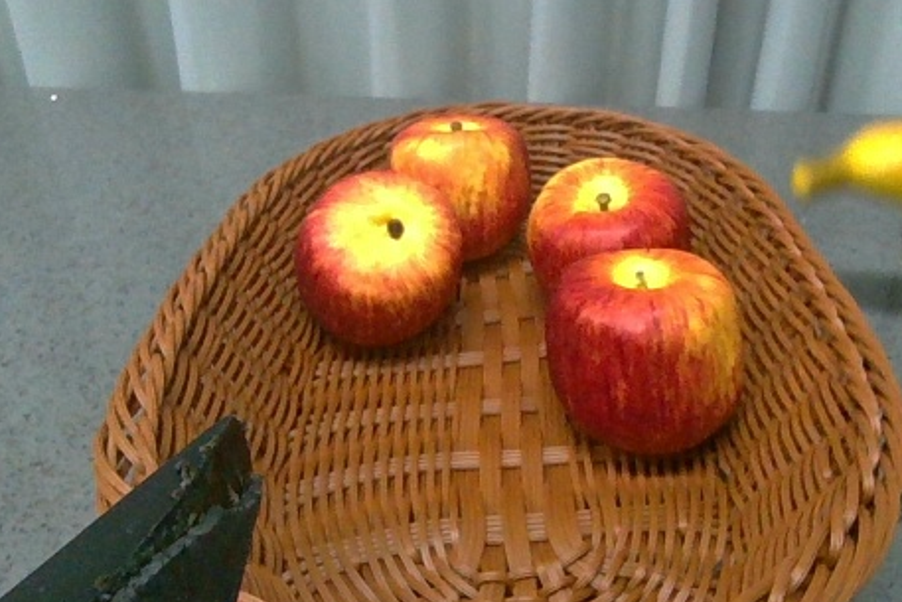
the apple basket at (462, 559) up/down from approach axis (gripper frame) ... down 13cm
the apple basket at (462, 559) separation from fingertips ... 16cm
